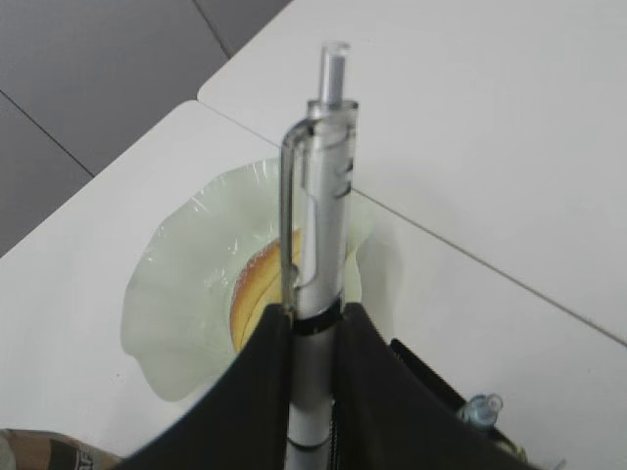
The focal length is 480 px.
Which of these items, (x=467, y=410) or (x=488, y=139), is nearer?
(x=467, y=410)

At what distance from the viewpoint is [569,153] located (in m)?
0.381

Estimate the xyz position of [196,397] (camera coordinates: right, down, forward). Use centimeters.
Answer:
(-9.5, 14.3, 38.5)

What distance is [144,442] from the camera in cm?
37.9

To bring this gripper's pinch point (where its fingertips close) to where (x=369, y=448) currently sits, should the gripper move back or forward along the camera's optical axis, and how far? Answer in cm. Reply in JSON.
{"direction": "back", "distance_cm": 5.5}

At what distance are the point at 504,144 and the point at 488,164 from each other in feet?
0.077

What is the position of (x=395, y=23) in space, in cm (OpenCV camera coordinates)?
(9.8, -23.9, 59.9)

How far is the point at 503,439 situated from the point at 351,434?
0.122 m

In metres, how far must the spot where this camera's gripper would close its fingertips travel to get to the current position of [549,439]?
0.223

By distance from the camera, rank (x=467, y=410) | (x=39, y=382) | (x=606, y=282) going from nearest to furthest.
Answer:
(x=467, y=410) → (x=606, y=282) → (x=39, y=382)

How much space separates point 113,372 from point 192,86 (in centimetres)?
80.8

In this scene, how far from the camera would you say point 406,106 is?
19.63 inches

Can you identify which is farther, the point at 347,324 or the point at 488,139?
the point at 488,139

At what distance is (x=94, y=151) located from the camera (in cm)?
104.1

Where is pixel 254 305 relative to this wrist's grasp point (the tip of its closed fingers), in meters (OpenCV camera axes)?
(-0.042, 0.037, 0.214)

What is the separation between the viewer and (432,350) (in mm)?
332

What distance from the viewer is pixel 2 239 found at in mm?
979

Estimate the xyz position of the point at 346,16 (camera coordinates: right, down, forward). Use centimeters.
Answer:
(4.2, -27.6, 66.3)

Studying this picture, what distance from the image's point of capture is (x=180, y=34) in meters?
1.030

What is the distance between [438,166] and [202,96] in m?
0.407

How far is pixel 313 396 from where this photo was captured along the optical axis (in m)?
0.115

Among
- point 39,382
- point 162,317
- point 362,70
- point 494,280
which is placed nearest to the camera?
point 494,280

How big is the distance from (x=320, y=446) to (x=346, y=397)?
0.034 metres

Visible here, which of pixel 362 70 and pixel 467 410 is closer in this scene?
pixel 467 410

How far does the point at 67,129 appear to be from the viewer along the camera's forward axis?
979 millimetres

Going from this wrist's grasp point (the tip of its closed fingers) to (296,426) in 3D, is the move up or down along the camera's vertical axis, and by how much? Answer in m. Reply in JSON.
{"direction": "down", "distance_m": 0.026}

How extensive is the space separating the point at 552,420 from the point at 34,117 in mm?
981
